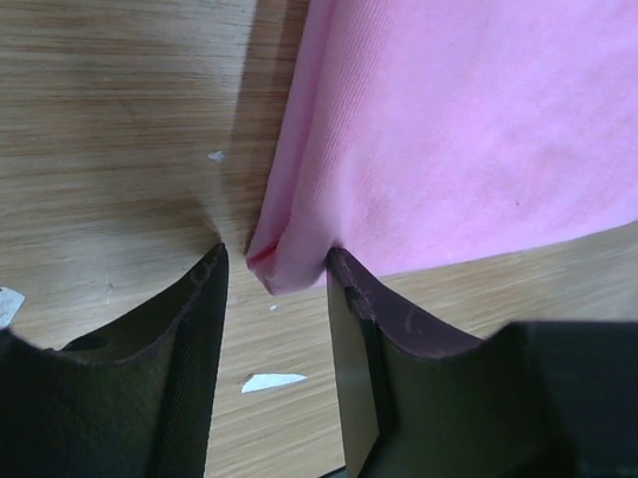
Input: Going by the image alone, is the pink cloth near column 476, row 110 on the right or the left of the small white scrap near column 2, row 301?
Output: right
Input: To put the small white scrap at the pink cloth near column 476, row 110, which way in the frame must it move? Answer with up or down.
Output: up
